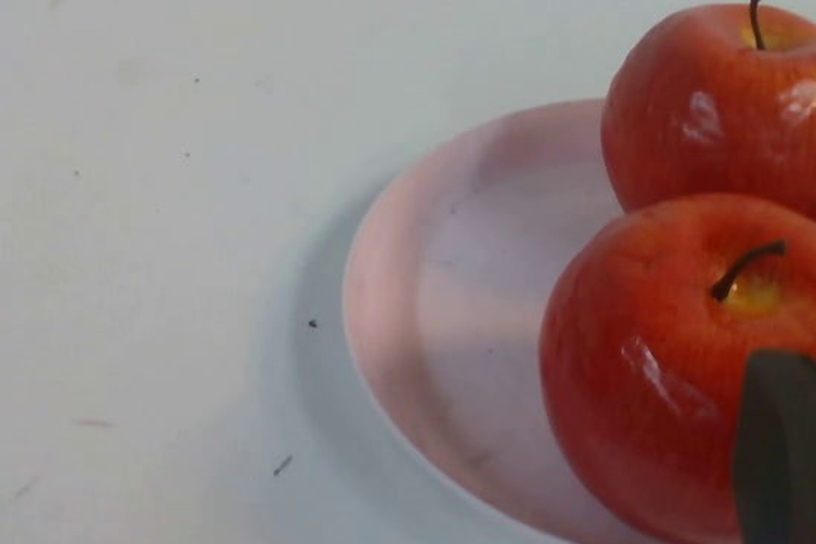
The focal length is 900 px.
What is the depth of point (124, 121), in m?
0.350
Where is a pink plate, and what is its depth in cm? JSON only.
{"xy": [464, 247], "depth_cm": 29.8}
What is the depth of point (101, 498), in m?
0.236
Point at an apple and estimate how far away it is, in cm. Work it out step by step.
Position in the image: (691, 281)
Opposite edges: (586, 486), (810, 220)
Apparent size = √((810 − 586)² + (486 − 220)²) = 348 px
True size ≈ 7.9 cm
Depth = focal length × true size / apparent size = 900 × 7.9 / 348 = 20.4 cm
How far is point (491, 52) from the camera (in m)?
0.389
